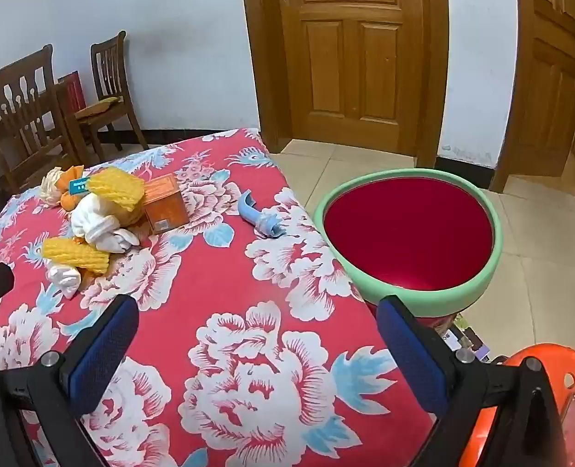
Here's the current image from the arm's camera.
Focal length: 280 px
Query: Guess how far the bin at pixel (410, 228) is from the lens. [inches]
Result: 17.9 in
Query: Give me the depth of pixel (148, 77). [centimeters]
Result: 153.2 cm
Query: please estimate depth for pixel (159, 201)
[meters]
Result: 0.274 m
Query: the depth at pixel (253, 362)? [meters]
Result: 0.188 m
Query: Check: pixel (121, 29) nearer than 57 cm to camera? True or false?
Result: false
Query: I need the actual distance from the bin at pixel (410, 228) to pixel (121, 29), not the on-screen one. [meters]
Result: 2.095 m
